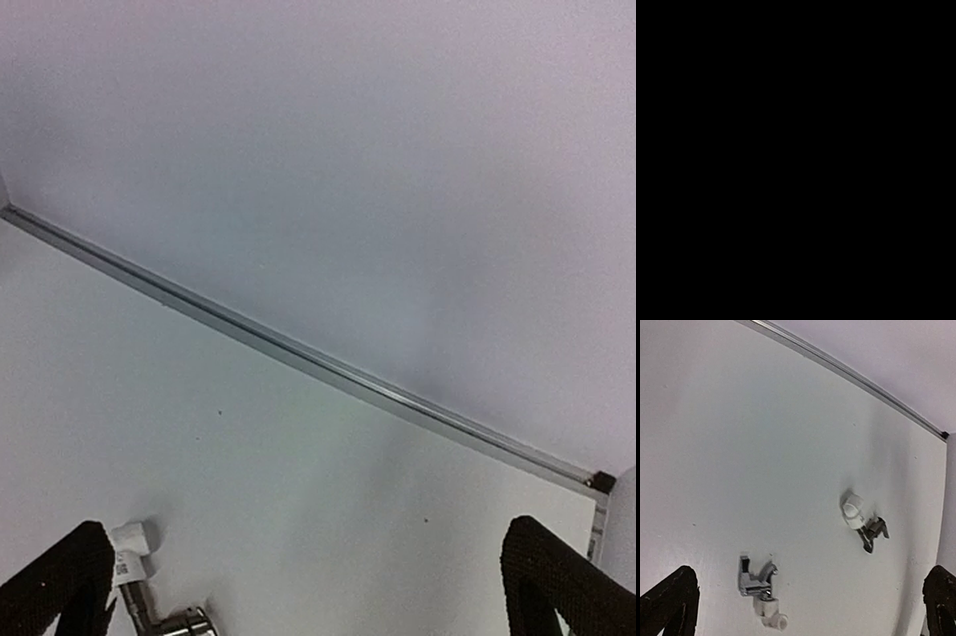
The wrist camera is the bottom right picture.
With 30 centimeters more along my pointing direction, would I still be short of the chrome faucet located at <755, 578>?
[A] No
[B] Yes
A
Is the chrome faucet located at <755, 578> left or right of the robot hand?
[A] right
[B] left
B
